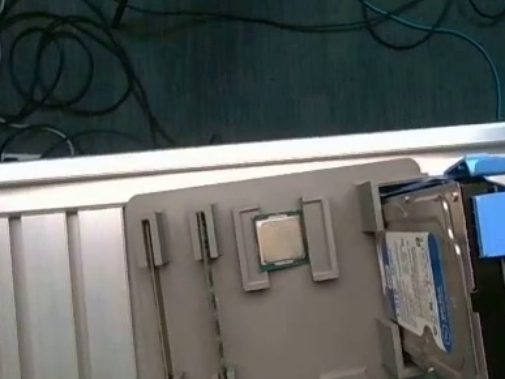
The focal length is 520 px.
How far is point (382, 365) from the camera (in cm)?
36.2
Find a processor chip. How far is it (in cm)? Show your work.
Location: (281, 239)
Edges: (277, 213), (284, 267)
Apparent size = √((284 - 277)² + (267 - 213)²) = 54 px
Actual size ≈ 3.7 cm
Distance from the camera = focal length · actual size / apparent size = 520 · 3.7 / 54 = 35.6 cm
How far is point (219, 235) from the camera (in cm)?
35.8
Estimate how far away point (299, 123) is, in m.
1.219
